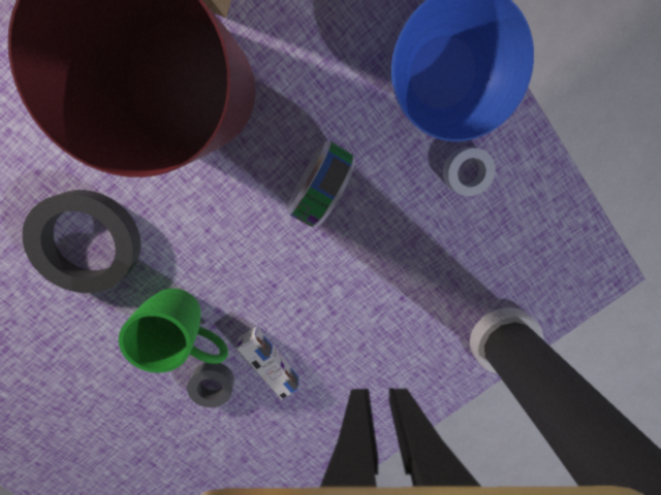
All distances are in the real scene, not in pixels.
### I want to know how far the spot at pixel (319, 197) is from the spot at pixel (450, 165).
roughly 16.1 cm

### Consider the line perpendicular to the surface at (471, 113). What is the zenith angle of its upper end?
roughly 56 deg

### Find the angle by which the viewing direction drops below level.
roughly 71 deg

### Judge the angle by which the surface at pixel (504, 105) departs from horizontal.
roughly 72 deg

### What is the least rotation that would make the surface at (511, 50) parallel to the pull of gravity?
roughly 25 deg

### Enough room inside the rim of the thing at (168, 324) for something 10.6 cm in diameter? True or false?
false

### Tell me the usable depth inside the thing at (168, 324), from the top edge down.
roughly 7.0 cm

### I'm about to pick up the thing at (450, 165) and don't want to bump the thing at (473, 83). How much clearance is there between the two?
roughly 3.0 cm

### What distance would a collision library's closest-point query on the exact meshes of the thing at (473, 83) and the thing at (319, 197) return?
roughly 6.1 cm

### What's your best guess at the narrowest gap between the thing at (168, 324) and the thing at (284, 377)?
roughly 1.0 cm

